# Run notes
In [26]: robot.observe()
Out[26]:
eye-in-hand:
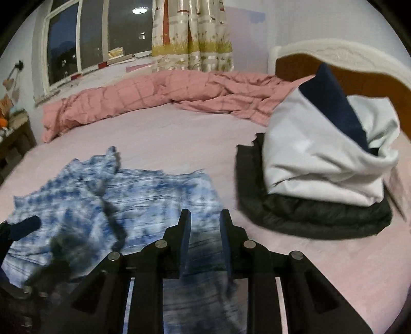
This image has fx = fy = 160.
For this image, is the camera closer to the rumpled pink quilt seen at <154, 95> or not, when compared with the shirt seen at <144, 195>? No.
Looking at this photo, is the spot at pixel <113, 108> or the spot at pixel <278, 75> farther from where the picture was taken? The spot at pixel <278, 75> sits farther back.
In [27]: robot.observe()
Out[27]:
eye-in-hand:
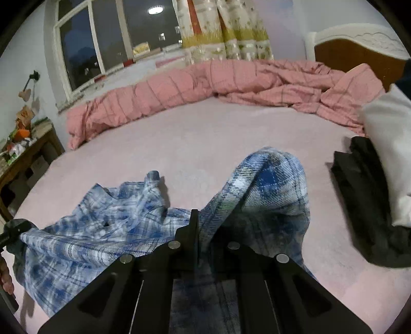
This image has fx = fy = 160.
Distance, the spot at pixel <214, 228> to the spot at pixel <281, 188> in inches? Around 1.8 inches, point to point.
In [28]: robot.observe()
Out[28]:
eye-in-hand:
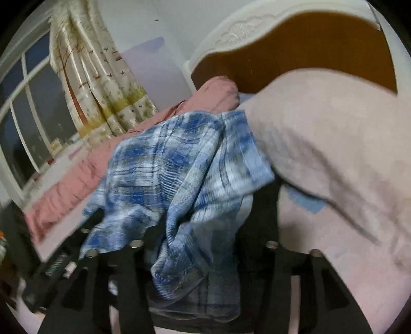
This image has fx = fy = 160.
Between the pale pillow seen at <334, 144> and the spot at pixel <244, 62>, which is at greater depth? The spot at pixel <244, 62>, it's more distant.
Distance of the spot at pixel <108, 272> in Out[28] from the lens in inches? It's 2.5 inches away.
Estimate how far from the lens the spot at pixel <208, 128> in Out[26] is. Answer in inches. Close to 20.2 inches.
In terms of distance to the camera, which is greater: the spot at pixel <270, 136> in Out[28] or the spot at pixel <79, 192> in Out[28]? I'd go with the spot at pixel <79, 192> in Out[28].
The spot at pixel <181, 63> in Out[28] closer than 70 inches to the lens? Yes.
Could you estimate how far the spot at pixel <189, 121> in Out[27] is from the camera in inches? That's 20.7 inches.
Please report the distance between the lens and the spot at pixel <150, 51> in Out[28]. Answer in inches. Estimated at 38.8 inches.
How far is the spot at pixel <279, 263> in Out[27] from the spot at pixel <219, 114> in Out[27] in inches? Looks like 21.0 inches.
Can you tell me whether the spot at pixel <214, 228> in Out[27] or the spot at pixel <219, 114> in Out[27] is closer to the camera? The nearer one is the spot at pixel <214, 228> in Out[27].
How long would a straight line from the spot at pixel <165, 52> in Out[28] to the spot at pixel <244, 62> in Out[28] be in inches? approx 32.6 inches
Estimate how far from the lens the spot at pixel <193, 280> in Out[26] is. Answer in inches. 5.1 inches from the camera.
